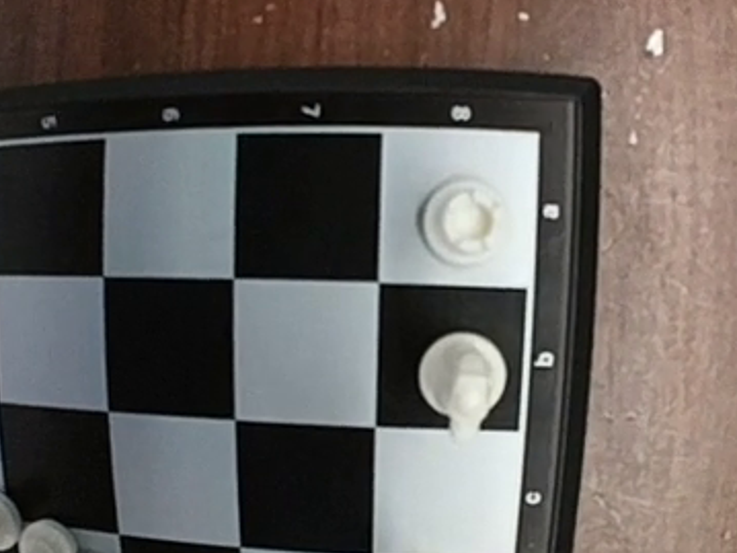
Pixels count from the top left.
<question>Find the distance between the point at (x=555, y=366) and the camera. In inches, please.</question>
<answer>5.7 in</answer>
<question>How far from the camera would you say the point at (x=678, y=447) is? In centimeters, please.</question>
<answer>16.0 cm</answer>
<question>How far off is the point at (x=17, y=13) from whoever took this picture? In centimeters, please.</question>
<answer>16.5 cm</answer>
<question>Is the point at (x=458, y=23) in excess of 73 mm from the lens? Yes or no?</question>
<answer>yes</answer>
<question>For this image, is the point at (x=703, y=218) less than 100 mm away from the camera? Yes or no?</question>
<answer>no</answer>
